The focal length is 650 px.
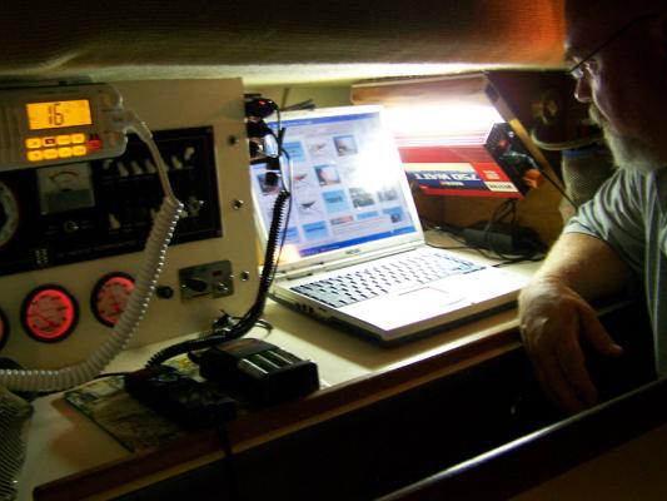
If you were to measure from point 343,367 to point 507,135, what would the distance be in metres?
0.69

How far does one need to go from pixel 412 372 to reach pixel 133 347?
43cm

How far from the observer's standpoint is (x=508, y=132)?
133 cm

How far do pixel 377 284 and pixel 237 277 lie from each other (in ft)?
0.80

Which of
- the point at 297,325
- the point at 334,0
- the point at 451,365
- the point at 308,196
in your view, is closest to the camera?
the point at 334,0

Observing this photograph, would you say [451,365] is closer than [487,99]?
Yes

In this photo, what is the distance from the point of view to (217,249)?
104cm

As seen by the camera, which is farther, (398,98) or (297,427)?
(398,98)

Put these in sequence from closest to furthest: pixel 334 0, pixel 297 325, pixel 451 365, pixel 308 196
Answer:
pixel 334 0
pixel 451 365
pixel 297 325
pixel 308 196

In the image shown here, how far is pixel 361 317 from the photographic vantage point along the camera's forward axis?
0.97m

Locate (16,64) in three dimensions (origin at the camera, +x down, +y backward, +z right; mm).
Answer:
(-154, -538, -263)

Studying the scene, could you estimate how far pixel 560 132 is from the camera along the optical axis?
137cm

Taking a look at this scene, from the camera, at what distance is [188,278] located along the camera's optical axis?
1.01m

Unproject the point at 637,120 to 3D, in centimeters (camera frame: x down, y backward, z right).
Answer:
(-20, -101, 47)

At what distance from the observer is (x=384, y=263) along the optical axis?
1283 mm

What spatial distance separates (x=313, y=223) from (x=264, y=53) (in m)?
0.62

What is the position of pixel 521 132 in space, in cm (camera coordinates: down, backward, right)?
(-24, -131, 38)

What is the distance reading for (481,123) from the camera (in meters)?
1.36

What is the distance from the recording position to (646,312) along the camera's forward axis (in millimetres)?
1226

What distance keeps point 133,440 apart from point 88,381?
0.16 m

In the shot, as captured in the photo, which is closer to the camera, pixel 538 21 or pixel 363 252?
pixel 538 21

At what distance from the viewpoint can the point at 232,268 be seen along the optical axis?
1061 mm

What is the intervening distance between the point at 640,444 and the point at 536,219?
0.89 metres
